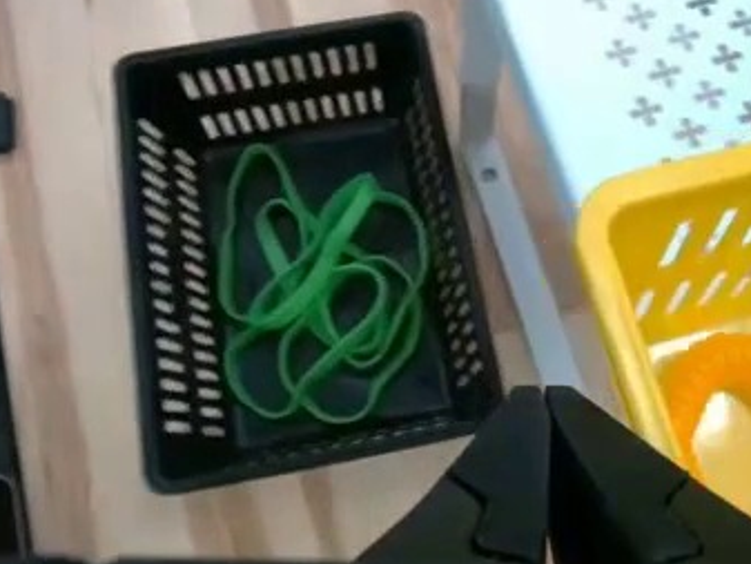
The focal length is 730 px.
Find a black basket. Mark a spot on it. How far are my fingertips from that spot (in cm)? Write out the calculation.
Where the fingertips would meet: at (545, 414), depth ≈ 10.9 cm
Black basket: at (319, 90), depth ≈ 29.1 cm
Ahead = object depth - fingertip depth = 29.1 - 10.9 = 18.2 cm
Right of the fingertips ≈ -7.3 cm
Down from the fingertips ≈ -9.9 cm
Distance = √(ahead² + right² + down²) = √(18.2² + (-7.3)² + (-9.9)²) = 22.0 cm
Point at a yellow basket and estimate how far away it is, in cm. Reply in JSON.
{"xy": [745, 239], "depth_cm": 13.3}
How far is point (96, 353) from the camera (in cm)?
28.4
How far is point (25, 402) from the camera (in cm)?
27.8
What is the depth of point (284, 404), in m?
0.279
